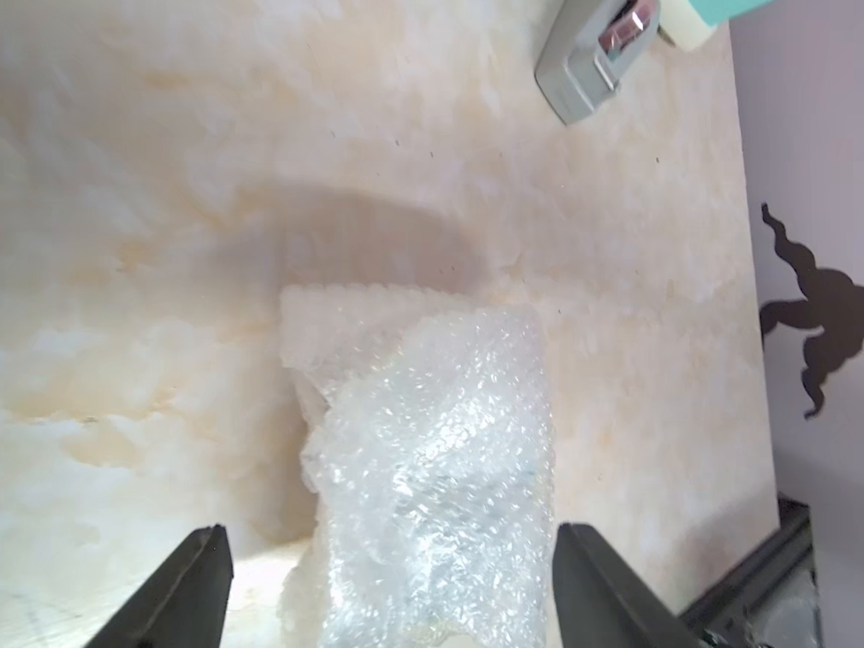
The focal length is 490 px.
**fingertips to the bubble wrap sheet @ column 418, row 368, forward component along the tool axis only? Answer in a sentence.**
In the gripper's forward direction, the gap from the tips to the bubble wrap sheet @ column 418, row 368 measures 9 centimeters.

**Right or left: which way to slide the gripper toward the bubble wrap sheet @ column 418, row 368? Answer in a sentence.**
Relative to my fingers, the bubble wrap sheet @ column 418, row 368 is on my right.

